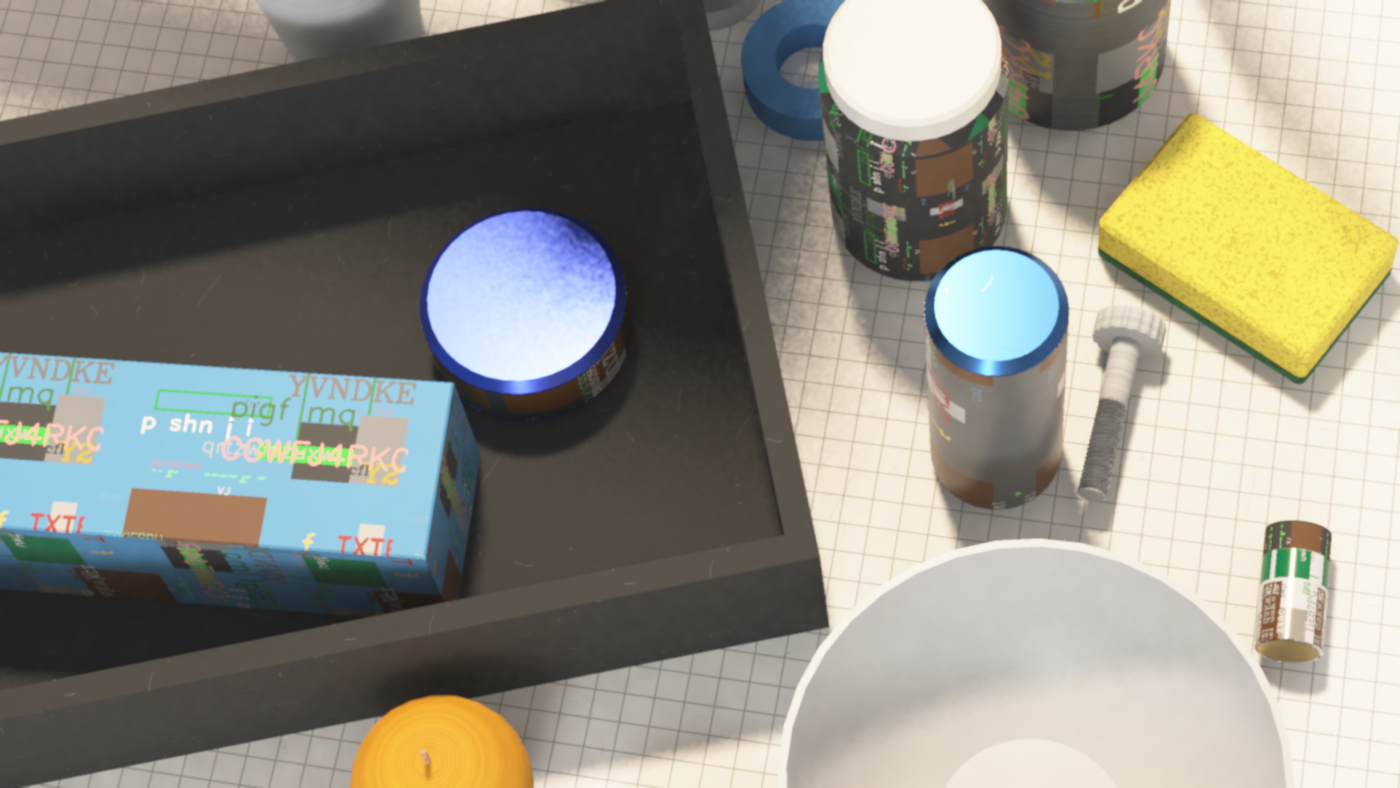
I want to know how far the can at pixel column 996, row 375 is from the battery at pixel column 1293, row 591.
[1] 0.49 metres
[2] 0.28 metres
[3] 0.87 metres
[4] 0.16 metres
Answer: 4
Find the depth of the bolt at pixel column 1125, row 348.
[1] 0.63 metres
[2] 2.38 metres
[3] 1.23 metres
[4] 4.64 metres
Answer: 3
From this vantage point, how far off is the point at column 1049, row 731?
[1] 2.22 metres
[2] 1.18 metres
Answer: 2
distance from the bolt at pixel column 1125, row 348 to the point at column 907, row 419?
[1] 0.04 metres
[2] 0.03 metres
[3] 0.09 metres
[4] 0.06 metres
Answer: 3
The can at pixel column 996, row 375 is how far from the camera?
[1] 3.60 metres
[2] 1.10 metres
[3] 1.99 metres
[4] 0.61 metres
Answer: 2
